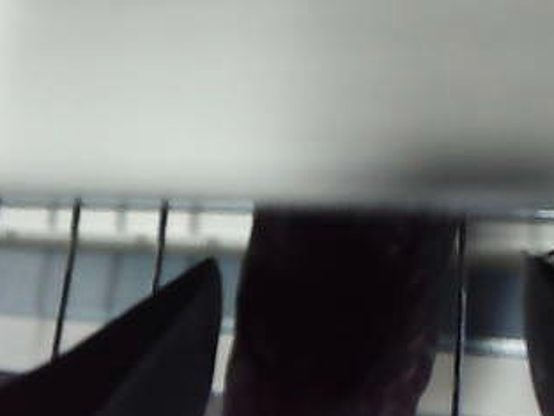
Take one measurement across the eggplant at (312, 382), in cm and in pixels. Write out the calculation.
Real span ≈ 3.2 cm
Endpoints: (226, 370), (419, 397)
Span in pixels = √((419 − 226)² + (397 − 370)²) = 195 px
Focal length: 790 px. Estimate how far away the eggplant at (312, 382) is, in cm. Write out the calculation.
Depth = focal length × real span ÷ span in pixels = 790 × 3.2 ÷ 195 = 13.0 cm
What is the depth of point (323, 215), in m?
0.131
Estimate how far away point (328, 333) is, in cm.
12.7
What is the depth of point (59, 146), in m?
0.109
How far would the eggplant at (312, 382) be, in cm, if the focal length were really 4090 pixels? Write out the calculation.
Depth = focal length × real span ÷ span in pixels = 4090 × 3.2 ÷ 195 = 67.1 cm
